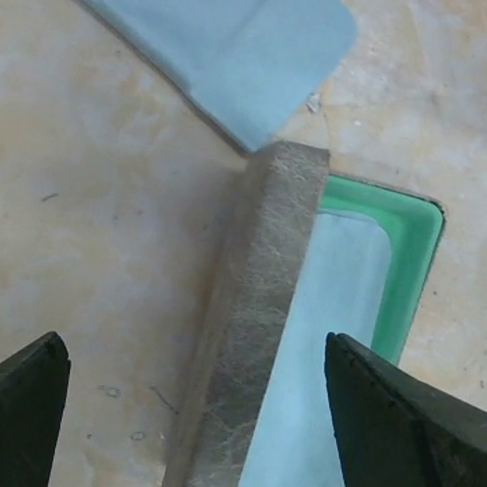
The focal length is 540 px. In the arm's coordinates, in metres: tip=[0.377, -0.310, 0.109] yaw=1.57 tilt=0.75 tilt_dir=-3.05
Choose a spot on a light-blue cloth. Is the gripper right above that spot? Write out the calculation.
Light-blue cloth: pixel (243, 26)
Spot straight below the gripper: (203, 334)
Gap right in the picture ~ 0.011 m
Gap up in the picture ~ 0.112 m
Picture right, in the arm's axes = (cos(yaw), sin(yaw)) = (cos(1.57), sin(1.57)) = (0.001, 1.000)
Picture up, in the arm's axes = (-sin(yaw), cos(yaw)) = (-1.000, 0.001)
Move = gap right * picture right + gap up * picture up = 0.011 * (0.001, 1.000) + 0.112 * (-1.000, 0.001) = (-0.112, 0.011) m
Target = tip + move = (0.377, -0.310) + (-0.112, 0.011) = (0.265, -0.299) m
Length of the move = sqrt((-0.112)**2 + 0.011**2) = 0.113 m
Lined up (within 0.02 m)? 0.113 >= 0.02, so no
